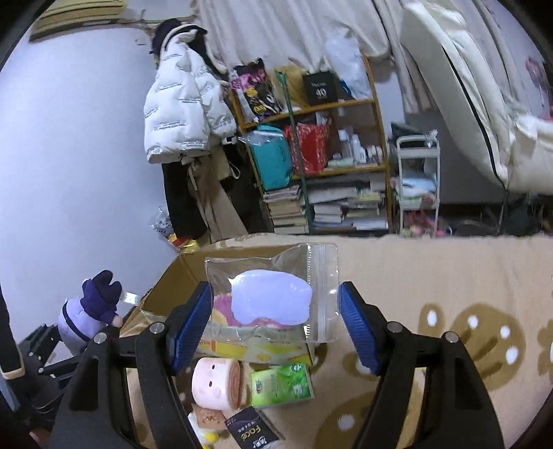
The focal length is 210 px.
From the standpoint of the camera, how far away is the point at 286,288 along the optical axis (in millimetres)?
110

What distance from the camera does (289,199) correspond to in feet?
3.690

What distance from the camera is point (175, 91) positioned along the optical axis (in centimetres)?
71.1

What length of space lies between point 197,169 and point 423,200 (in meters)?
1.099

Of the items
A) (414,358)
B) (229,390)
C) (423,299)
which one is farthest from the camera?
(423,299)

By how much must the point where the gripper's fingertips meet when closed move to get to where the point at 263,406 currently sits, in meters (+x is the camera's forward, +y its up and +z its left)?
(0.062, -0.176, 0.016)

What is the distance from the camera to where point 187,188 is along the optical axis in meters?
1.049

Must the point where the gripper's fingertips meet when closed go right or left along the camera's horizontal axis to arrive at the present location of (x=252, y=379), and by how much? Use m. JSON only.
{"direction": "left", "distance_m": 0.031}

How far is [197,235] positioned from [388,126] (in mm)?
1158

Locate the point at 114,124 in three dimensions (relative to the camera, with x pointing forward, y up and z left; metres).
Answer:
(0.877, 0.617, 0.945)

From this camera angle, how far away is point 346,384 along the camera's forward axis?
208 mm

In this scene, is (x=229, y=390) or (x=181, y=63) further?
(x=181, y=63)

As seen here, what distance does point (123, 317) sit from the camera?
0.948 metres

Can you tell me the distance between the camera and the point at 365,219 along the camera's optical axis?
1.081 m

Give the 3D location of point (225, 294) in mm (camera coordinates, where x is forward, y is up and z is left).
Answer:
(118, -38, 29)

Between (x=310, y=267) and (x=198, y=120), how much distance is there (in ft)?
2.926

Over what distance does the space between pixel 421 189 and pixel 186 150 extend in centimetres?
101.1

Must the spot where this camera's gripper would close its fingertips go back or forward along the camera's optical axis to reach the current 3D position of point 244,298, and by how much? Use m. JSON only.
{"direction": "back", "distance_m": 0.019}

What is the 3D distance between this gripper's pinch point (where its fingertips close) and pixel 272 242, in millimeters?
448

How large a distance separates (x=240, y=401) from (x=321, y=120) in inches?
41.20

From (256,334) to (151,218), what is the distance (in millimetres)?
1209

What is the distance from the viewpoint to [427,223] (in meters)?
0.997

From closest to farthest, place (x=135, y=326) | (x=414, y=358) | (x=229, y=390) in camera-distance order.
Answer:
(x=414, y=358) → (x=229, y=390) → (x=135, y=326)

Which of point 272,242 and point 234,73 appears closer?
point 272,242

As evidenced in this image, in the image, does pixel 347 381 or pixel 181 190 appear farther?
pixel 181 190

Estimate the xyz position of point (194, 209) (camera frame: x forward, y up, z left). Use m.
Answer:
(1.111, 0.108, 0.444)

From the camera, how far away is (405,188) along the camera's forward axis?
785 millimetres
